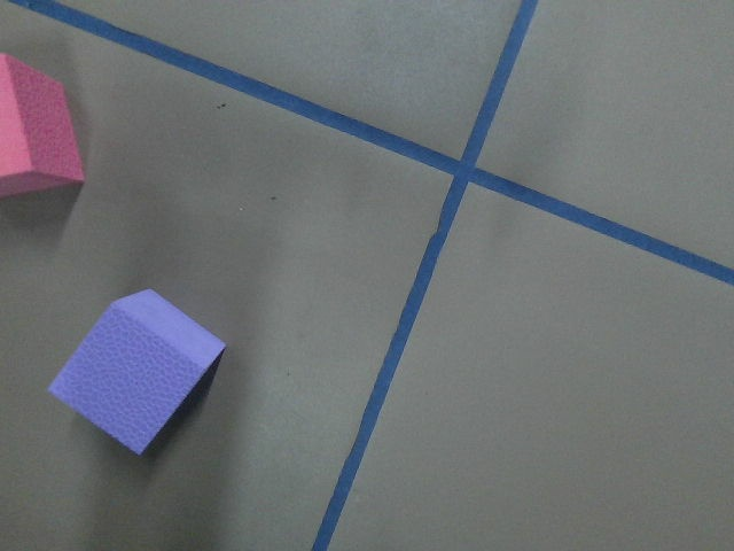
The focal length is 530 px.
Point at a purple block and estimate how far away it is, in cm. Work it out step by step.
Position in the image: (143, 356)
Opposite edges: (95, 423), (179, 310)
Apparent size = sqrt((179 - 95)^2 + (423 - 310)^2) = 141 px
Real size ≈ 7.9 cm
Depth = focal length * real size / apparent size = 530 * 7.9 / 141 = 29.7 cm
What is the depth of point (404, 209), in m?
0.341
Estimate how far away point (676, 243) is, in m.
0.353
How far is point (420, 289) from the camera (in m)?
0.346
